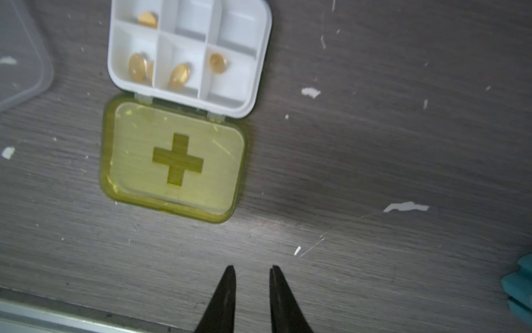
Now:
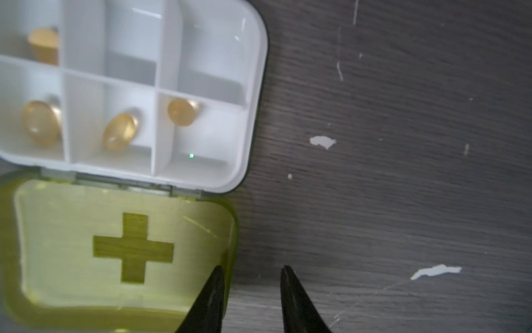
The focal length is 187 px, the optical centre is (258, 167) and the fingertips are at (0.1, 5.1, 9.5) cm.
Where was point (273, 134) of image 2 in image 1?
[275, 85]
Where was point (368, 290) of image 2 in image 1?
[348, 216]
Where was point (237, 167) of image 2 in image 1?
[248, 100]
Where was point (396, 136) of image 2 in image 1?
[367, 91]
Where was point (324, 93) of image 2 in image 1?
[312, 57]
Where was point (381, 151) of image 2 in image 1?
[355, 102]
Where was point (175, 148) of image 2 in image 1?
[211, 88]
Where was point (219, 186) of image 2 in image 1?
[237, 112]
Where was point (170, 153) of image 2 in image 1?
[208, 91]
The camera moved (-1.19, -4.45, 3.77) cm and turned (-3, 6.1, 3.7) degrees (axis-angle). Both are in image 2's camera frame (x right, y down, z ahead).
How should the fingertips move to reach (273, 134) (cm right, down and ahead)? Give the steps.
In image 1: (275, 85)
Lens distortion: small, but non-square pixels can throw off triangulation
Estimated depth ~ 8.6 cm
Right of the camera = (x - centre x) * depth / focal length = (273 - 258) * 8.6 / 187 = 0.7 cm
Down from the camera = (y - centre y) * depth / focal length = (134 - 167) * 8.6 / 187 = -1.5 cm
From the fingertips = (right, down, depth) - fingertips = (0.7, -1.5, 8.6) - (0.1, 5.1, 9.5) = (0.6, -6.6, -0.9) cm
Between the fingers? no
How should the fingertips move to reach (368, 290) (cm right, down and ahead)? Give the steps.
In image 1: (348, 216)
Lens distortion: small
Without the rotation = (348, 216) rotated by (3, -6.1, -3.7) degrees = (326, 199)
Disparity in y = 199 - 290 = -91 px
Pixels from centre = 199 - 167 = 32 px
Depth = (focal length * move down - pixels from centre * move ahead) / disparity = (187 * (-4.45) - 32 * 3.77) / (-91) = (-832.15 - 120.64) / (-91) = -952.79 / (-91) = 10.5 cm
Right of the camera ~ 6.2 cm
Down from the camera ~ 6.4 cm
From the fingertips = (right, down, depth) - fingertips = (6.2, 6.4, 10.5) - (0.1, 5.1, 9.5) = (6.1, 1.3, 1.0) cm
Between the fingers? no
